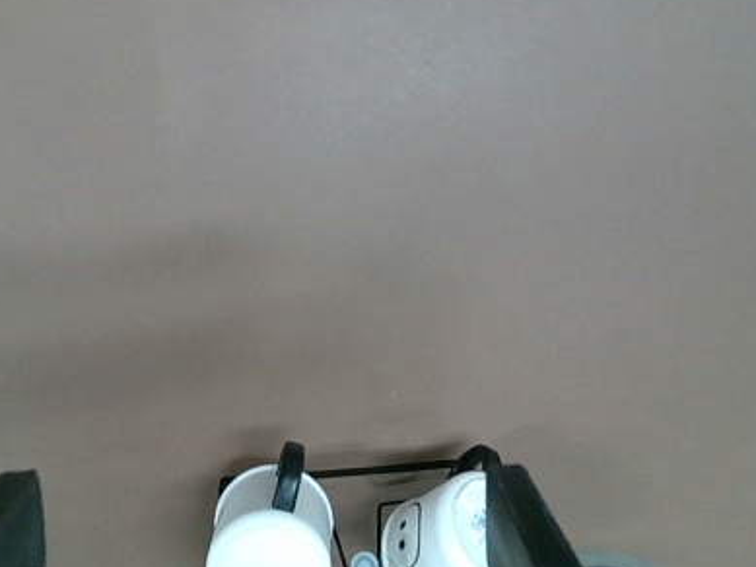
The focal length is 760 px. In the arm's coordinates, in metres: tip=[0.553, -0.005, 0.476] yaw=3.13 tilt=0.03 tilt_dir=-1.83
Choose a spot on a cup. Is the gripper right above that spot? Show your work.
Cup: at (269, 554)
Going straight down, the gripper lands at: (293, 230)
Gap right in the image ~ -0.020 m
Gap up in the image ~ -0.209 m
Image right, in the arm's axes = (cos(yaw), sin(yaw)) = (cos(3.13), sin(3.13)) = (-1.000, 0.012)
Image up, in the arm's axes = (-sin(yaw), cos(yaw)) = (-0.012, -1.000)
Move = gap right * image right + gap up * image up = -0.020 * (-1.000, 0.012) + (-0.209) * (-0.012, -1.000) = (0.023, 0.209) m
Target = tip + move = (0.553, -0.005) + (0.023, 0.209) = (0.576, 0.204) m
Length of the move = sqrt(0.023**2 + 0.209**2) = 0.210 m
Lined up (within 0.02 m)? 0.210 >= 0.02, so no
